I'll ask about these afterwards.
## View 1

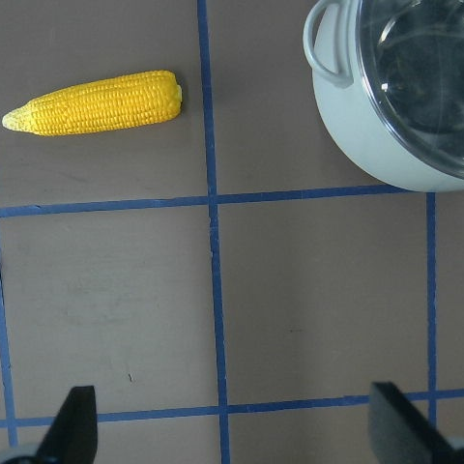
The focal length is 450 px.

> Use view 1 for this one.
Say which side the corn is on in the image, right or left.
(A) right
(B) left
(B)
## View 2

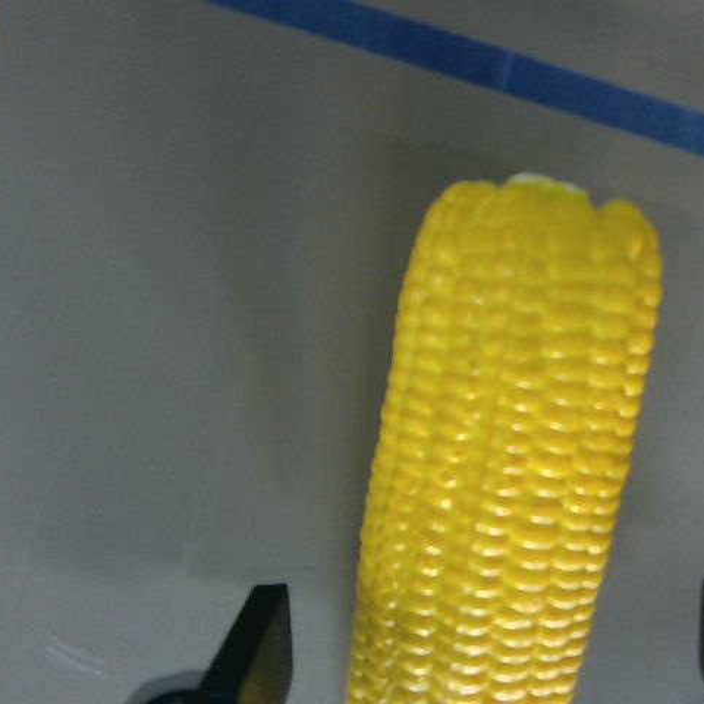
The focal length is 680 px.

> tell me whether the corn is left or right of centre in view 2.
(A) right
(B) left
(A)
